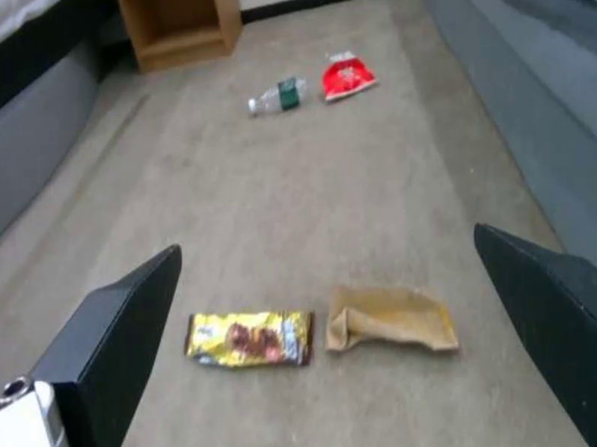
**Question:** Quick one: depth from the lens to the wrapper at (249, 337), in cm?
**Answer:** 57.2 cm.

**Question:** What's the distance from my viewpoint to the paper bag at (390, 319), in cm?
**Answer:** 51.2 cm.

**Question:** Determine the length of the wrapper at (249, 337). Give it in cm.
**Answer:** 19.8 cm.

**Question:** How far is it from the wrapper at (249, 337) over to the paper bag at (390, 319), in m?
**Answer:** 0.214 m.

